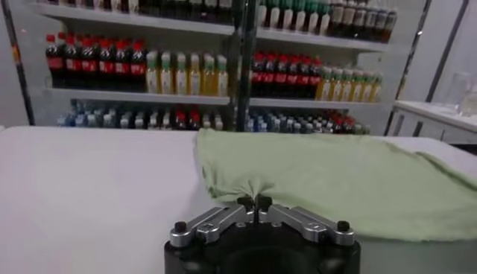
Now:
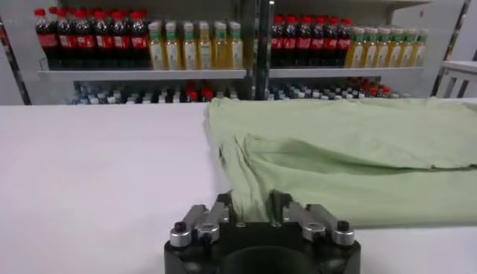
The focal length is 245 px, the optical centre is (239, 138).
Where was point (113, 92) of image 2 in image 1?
[109, 110]
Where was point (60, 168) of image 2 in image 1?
[95, 176]
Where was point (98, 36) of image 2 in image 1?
[100, 62]
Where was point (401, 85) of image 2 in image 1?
[363, 117]
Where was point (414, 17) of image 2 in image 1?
[374, 62]
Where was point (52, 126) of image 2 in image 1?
[81, 145]
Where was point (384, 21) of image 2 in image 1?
[352, 61]
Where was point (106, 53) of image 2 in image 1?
[107, 77]
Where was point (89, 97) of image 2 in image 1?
[85, 113]
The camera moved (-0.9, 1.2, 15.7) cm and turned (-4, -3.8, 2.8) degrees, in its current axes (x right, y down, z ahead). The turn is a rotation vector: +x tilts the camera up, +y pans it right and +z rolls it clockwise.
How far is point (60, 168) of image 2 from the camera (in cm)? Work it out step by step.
Match in image 1: (95, 176)
Lens distortion: small
Without the rotation = (95, 176) rotated by (4, 3.8, -2.8) degrees = (119, 164)
Parallax in x = 119 - 60 = 59 px
Pixels from centre = 119 - 239 = -120 px
Depth = (focal length * move right - pixels from centre * move ahead) / parallax = (245 * (-0.9) - (-120) * 15.7) / 59 = (-220.5 - (-1884)) / 59 = 1663.5 / 59 = 28.2 cm
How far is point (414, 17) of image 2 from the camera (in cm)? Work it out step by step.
Match in image 1: (374, 62)
Lens distortion: small
Without the rotation = (374, 62) rotated by (4, 3.8, -2.8) degrees = (395, 32)
Parallax in x = 395 - 414 = -19 px
Pixels from centre = 395 - 239 = 156 px
Depth = (focal length * move right - pixels from centre * move ahead) / parallax = (245 * (-0.9) - 156 * 15.7) / (-19) = (-220.5 - 2449.2) / (-19) = -2669.7 / (-19) = 140.5 cm
